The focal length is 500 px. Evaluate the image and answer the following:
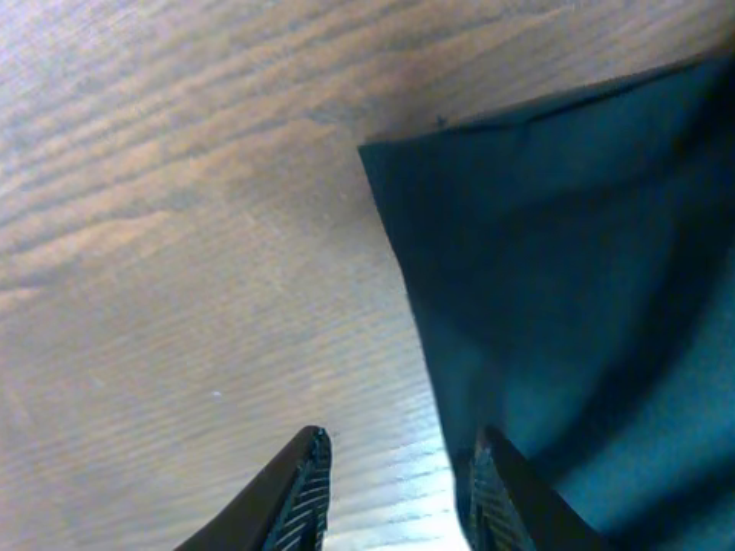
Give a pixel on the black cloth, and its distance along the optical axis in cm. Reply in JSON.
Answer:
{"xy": [634, 276], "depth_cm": 17.4}

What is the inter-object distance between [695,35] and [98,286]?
274 mm

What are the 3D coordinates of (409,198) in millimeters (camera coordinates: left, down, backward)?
(-17, -31, -201)

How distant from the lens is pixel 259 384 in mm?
224

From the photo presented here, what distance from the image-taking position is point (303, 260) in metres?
0.215

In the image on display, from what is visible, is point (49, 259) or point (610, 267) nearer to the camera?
point (610, 267)

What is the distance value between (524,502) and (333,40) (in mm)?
195

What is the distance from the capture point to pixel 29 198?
10.03 inches

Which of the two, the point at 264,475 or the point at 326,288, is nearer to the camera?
the point at 264,475

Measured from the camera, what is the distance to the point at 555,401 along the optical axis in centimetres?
18.5

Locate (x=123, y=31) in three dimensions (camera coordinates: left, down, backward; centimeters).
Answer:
(11.3, -11.3, -23.5)

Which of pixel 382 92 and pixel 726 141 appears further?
pixel 382 92

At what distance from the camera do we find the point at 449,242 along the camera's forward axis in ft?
0.645

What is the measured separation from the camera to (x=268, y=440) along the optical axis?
0.224m

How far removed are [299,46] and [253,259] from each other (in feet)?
0.305

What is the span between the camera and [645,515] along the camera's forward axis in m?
0.176

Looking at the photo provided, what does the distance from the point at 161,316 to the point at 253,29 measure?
135 millimetres

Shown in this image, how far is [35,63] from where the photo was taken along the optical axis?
0.820 ft
